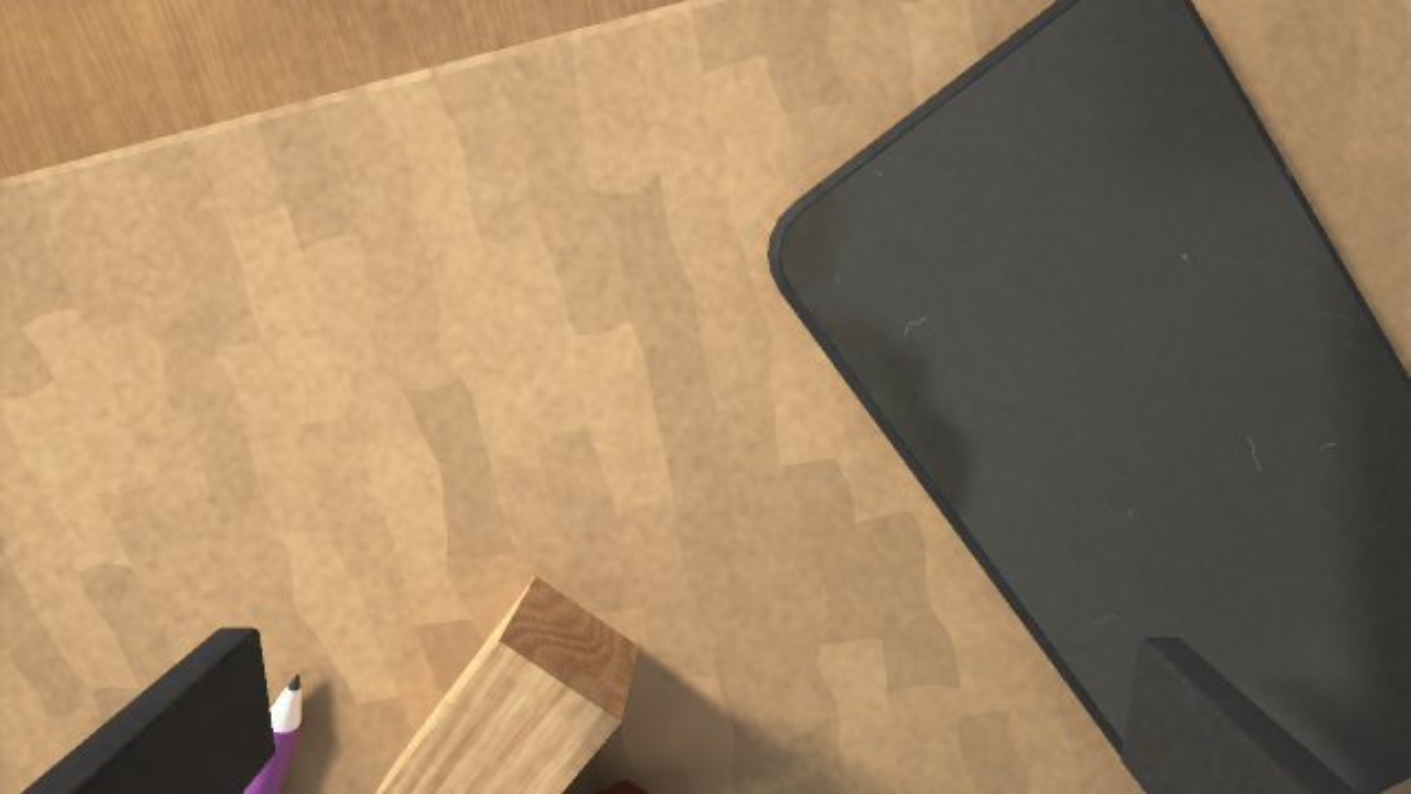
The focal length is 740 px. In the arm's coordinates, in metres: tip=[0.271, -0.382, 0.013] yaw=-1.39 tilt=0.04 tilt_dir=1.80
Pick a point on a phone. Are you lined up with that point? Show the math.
Phone: pixel (1132, 371)
Spot straight below the gripper: (713, 527)
Error right in the image ~ 0.068 m
Error up in the image ~ 0.032 m
Image right, in the arm's axes = (cos(yaw), sin(yaw)) = (cos(-1.39), sin(-1.39)) = (0.180, -0.984)
Image up, in the arm's axes = (-sin(yaw), cos(yaw)) = (0.984, 0.180)
Move = error right * image right + error up * image up = 0.068 * (0.180, -0.984) + 0.032 * (0.984, 0.180) = (0.044, -0.061) m
Goal = tip + move = (0.271, -0.382) + (0.044, -0.061) = (0.315, -0.443) m
Distance to move = sqrt(0.044**2 + (-0.061)**2) = 0.075 m
Lined up (within 0.02 m)? 0.075 >= 0.02, so no
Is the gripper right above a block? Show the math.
Block: pixel (523, 704)
Spot straight below the gripper: (713, 527)
Error right in the image ~ -0.031 m
Error up in the image ~ -0.023 m
Image right, in the arm's axes = (cos(yaw), sin(yaw)) = (cos(-1.39), sin(-1.39)) = (0.180, -0.984)
Image up, in the arm's axes = (-sin(yaw), cos(yaw)) = (0.984, 0.180)
Move = error right * image right + error up * image up = -0.031 * (0.180, -0.984) + (-0.023) * (0.984, 0.180) = (-0.028, 0.026) m
Goal = tip + move = (0.271, -0.382) + (-0.028, 0.026) = (0.243, -0.356) m
Distance to move = sqrt((-0.028)**2 + 0.026**2) = 0.038 m
Lined up (within 0.02 m)? 0.038 >= 0.02, so no
